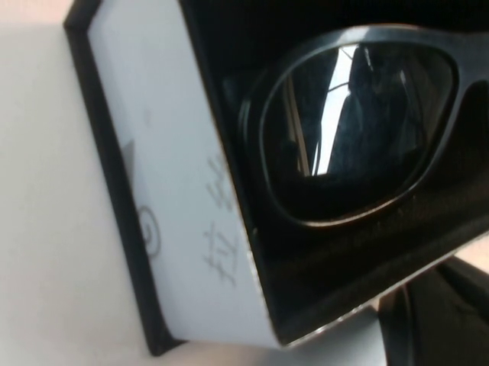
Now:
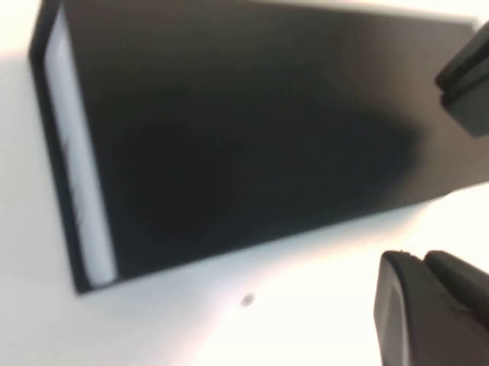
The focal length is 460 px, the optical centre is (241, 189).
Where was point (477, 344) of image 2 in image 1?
on the gripper
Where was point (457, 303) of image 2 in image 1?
on the gripper
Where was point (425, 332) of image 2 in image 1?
on the gripper
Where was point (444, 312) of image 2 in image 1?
on the gripper
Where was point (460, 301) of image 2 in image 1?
on the gripper
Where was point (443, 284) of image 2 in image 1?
on the gripper
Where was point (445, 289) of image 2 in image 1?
on the gripper
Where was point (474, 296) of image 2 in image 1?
on the gripper
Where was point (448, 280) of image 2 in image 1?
on the gripper
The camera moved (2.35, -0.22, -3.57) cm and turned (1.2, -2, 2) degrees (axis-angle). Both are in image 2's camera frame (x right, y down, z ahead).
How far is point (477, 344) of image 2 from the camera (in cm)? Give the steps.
In image 1: it moves with the camera, so can't triangulate
Depth ≈ 7.3 cm
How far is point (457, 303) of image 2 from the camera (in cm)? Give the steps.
In image 1: it moves with the camera, so can't triangulate
Depth ≈ 8.8 cm
